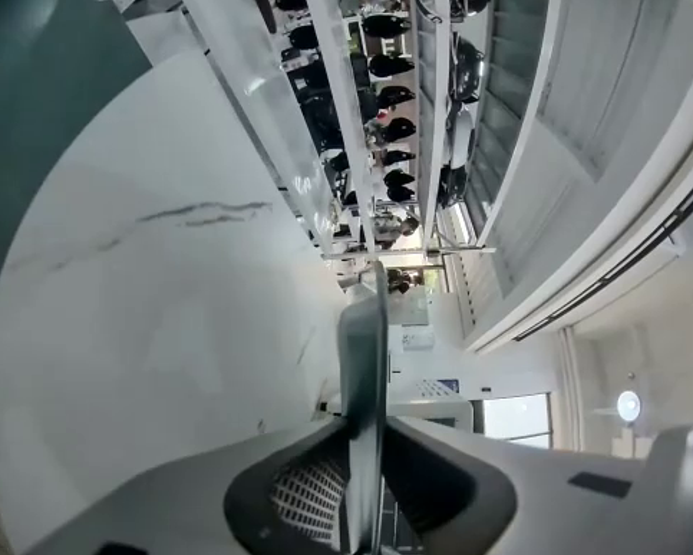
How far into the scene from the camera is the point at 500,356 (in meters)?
3.540

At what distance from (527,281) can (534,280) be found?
0.426 feet

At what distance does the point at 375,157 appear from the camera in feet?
5.541

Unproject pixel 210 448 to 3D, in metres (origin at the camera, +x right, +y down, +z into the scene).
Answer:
(-0.112, 0.130, 0.125)

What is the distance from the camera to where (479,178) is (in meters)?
1.423

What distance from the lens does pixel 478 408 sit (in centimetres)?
324.9

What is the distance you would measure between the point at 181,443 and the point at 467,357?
4617mm

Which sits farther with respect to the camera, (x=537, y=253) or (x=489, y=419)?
(x=489, y=419)

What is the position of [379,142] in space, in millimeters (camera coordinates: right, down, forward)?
(243, -1073, 1601)

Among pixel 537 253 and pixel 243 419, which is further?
pixel 537 253

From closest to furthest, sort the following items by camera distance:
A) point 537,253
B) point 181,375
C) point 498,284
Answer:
1. point 181,375
2. point 537,253
3. point 498,284

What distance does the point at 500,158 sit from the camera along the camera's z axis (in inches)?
42.27

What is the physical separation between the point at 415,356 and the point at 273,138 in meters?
4.048

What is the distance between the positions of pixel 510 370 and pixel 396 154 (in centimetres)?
433.0

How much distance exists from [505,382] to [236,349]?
15.911 ft

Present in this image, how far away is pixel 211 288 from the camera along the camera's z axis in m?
0.166

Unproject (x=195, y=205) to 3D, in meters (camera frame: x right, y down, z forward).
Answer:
(-0.119, -0.060, 0.155)

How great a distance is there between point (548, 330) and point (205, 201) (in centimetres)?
541.8

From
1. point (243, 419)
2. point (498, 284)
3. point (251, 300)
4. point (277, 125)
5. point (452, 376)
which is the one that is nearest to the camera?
point (243, 419)

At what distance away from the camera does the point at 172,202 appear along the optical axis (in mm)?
133

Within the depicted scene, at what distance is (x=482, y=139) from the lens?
1.296 meters

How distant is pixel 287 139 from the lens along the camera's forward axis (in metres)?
1.284

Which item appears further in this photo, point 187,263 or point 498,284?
point 498,284
